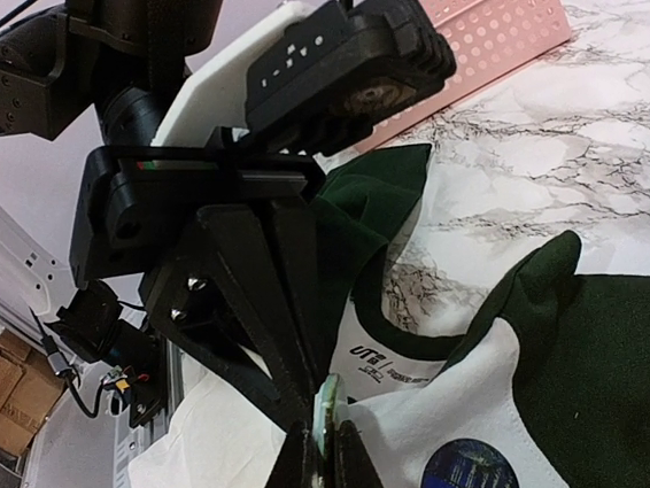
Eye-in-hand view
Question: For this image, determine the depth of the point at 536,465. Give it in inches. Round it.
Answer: Approximately 5 inches.

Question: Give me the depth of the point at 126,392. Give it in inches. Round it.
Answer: Looks like 18 inches.

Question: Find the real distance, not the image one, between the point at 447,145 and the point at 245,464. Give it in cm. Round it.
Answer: 31 centimeters

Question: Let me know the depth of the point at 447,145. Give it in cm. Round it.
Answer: It's 33 centimeters away.

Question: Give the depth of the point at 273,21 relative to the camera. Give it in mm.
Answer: The camera is 88 millimeters from the point at 273,21.

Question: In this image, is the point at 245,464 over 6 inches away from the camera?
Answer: yep

